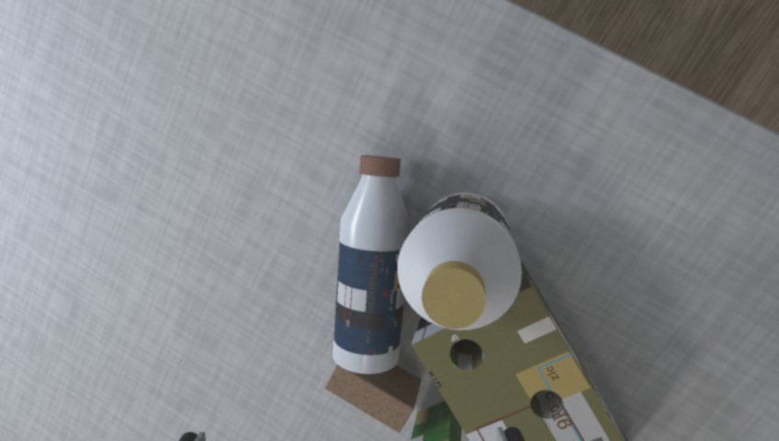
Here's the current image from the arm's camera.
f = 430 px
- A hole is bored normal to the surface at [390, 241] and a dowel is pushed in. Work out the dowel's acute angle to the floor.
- 51°
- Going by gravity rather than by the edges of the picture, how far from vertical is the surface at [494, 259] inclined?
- 38°
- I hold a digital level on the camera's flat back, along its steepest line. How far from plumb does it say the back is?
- 75°
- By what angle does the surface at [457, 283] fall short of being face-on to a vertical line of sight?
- 0°
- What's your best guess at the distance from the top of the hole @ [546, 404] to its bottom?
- 2.1 cm
